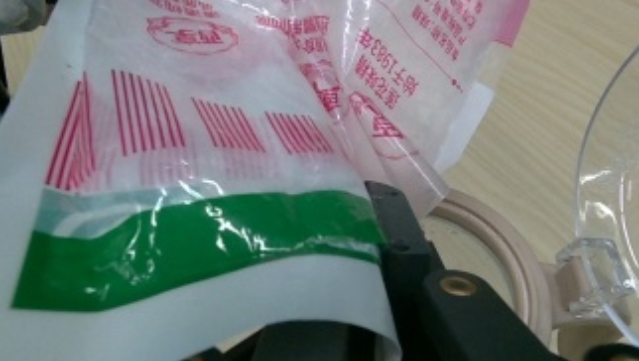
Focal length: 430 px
depth to the open jar at pixel column 499, row 250: 0.14 meters
pixel column 572, row 187 depth: 0.26 meters
the open jar at pixel column 499, row 250 / pixel column 358, row 304 distance: 0.09 meters
dist pixel column 530, row 68 to pixel column 528, row 169: 0.10 meters
farther item, pixel column 528, row 169 vs pixel column 586, row 256: pixel column 528, row 169
far object pixel column 570, row 155 vs pixel column 358, row 304: pixel column 570, row 155
nearer of pixel column 578, row 286 and pixel column 530, row 68: pixel column 578, row 286
straight-line distance pixel column 586, row 256 to pixel column 570, row 155: 0.18 meters
